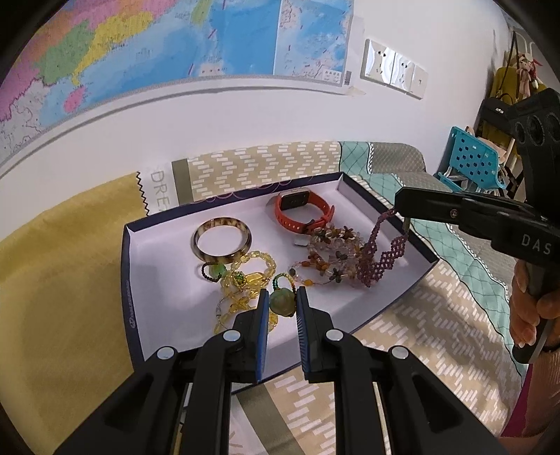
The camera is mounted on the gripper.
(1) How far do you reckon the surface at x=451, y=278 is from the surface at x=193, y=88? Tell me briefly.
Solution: Around 418 mm, point to point.
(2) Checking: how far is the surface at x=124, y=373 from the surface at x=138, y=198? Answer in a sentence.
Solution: That's roughly 223 mm.
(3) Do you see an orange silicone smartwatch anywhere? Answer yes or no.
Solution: Yes.
